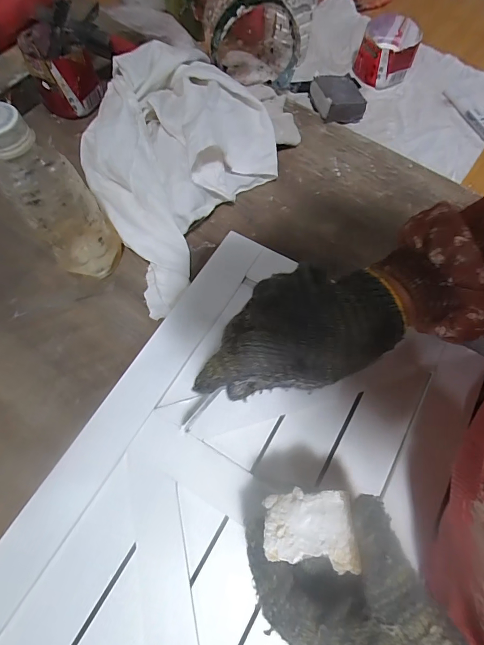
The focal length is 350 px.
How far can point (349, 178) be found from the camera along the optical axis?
41.9 centimetres

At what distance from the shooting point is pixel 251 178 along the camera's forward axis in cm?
40.6

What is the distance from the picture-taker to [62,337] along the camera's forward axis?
340 millimetres

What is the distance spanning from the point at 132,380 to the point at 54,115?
391 mm

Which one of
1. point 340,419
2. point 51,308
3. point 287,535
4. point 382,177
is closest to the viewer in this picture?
point 287,535

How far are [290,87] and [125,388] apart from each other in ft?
1.541

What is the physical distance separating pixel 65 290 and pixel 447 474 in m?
0.388

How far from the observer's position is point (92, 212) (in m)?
0.304

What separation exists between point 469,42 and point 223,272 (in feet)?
1.881

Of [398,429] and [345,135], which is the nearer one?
[398,429]

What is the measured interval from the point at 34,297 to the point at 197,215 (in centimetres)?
18.7

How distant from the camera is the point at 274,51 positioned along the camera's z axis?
480mm

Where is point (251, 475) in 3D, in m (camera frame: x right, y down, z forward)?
(0.008, 0.122, 0.280)

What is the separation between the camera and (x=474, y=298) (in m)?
0.225

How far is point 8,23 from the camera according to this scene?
48.4 centimetres

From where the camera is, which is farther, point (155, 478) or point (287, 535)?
point (155, 478)

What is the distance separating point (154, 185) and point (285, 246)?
14.9cm

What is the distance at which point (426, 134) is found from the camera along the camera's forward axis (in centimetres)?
46.8

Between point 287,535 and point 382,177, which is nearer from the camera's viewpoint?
point 287,535

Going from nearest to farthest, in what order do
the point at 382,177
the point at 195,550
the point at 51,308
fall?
the point at 195,550
the point at 51,308
the point at 382,177

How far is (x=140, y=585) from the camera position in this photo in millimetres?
253

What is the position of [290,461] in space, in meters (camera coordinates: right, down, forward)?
(0.039, 0.113, 0.285)

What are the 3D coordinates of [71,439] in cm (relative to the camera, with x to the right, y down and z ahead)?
(-14.8, 10.1, 30.4)
